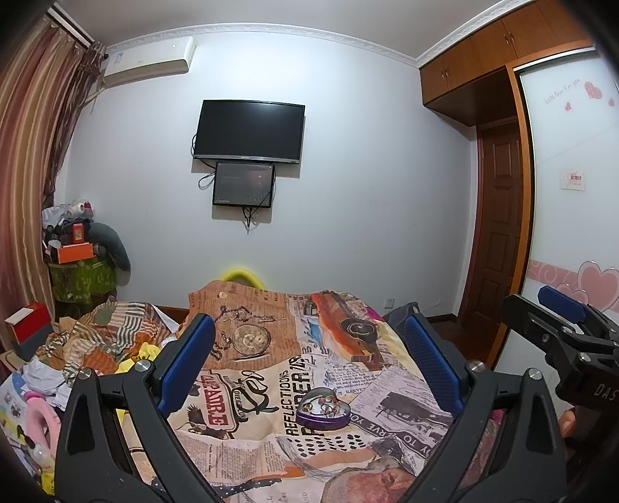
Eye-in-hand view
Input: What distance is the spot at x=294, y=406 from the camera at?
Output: 0.397 m
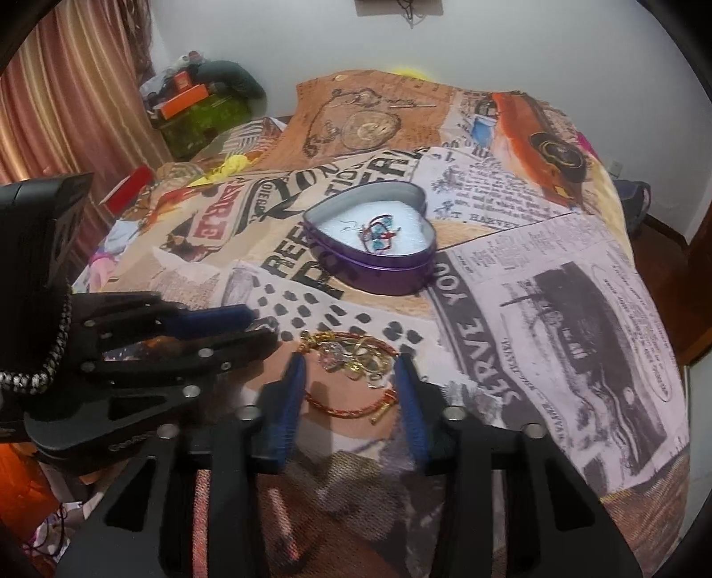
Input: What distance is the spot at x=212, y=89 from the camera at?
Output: 1.068 m
